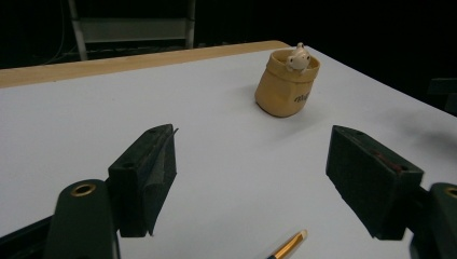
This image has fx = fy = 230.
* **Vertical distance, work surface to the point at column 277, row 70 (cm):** 6.8
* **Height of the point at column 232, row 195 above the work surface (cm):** 0.0
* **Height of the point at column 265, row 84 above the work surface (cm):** 4.0
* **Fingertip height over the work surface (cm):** 12.0
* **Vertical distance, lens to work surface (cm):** 19.5
